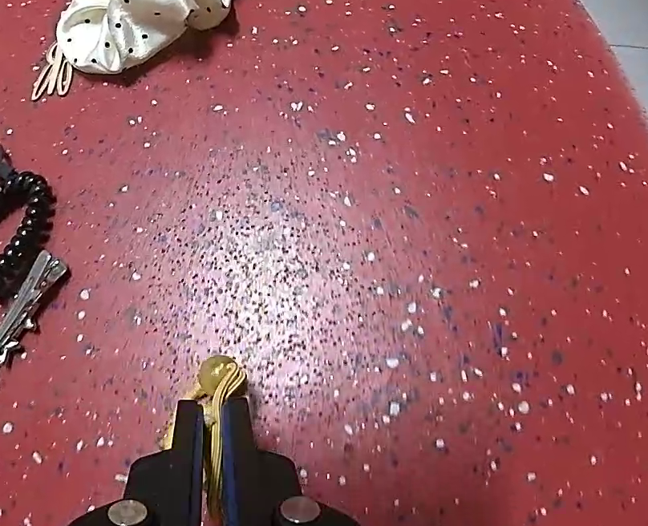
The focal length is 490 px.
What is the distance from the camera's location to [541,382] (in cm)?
16.2

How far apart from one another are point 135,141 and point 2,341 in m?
0.099

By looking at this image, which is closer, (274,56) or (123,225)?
(123,225)

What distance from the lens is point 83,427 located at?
0.500 ft

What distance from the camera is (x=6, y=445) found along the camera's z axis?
0.148 metres

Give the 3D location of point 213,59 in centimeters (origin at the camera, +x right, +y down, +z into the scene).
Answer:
(-4.6, -9.3, 20.6)

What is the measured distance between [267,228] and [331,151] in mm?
41

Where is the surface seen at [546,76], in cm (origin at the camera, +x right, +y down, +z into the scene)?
(11.1, -8.8, 20.8)

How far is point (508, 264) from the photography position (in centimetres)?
17.6

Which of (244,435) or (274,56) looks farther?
(274,56)

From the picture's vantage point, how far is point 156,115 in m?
0.196

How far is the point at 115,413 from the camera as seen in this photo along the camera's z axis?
6.10 inches

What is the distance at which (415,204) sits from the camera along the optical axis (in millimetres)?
183

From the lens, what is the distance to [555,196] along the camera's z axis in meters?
0.187

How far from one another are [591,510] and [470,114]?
0.531 ft

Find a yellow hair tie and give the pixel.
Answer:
(220,378)

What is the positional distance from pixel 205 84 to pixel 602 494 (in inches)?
9.09

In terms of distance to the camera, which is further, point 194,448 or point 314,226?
point 314,226
